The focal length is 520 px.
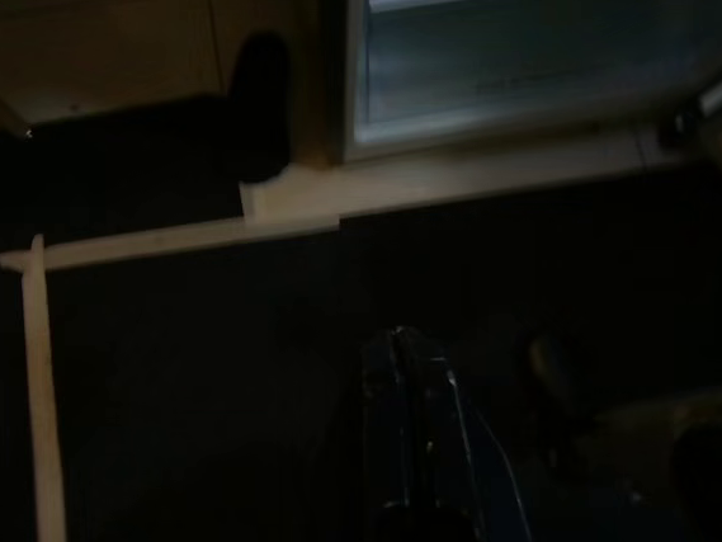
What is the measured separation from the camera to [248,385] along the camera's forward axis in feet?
1.983

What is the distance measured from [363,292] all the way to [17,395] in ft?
1.401

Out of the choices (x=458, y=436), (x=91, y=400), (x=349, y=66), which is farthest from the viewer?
(x=91, y=400)

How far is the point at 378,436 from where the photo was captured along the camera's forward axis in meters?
0.072

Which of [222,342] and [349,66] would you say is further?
[222,342]

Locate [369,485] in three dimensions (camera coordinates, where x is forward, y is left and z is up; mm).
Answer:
(68, -1, -29)

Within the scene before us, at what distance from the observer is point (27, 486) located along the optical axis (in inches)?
22.42

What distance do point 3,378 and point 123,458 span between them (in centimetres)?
17.3

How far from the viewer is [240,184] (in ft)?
2.128

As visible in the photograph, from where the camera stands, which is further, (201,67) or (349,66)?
(201,67)

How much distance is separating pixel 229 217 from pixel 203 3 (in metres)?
0.306

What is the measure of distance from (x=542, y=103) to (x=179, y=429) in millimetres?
574

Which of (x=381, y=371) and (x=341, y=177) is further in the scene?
(x=341, y=177)

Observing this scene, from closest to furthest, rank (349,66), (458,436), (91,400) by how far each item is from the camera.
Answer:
(458,436), (349,66), (91,400)

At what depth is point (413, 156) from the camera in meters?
0.661

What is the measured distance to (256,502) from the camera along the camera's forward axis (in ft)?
1.905

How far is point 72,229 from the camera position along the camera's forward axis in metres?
0.624

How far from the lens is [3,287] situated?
607mm

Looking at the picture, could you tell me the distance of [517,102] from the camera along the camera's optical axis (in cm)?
60.1

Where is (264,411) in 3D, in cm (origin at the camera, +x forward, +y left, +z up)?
(60.0, 11.4, -16.7)

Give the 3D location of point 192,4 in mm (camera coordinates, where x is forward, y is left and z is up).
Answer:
(695, 229, 361)

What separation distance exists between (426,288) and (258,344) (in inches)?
8.53

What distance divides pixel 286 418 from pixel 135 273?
255 millimetres
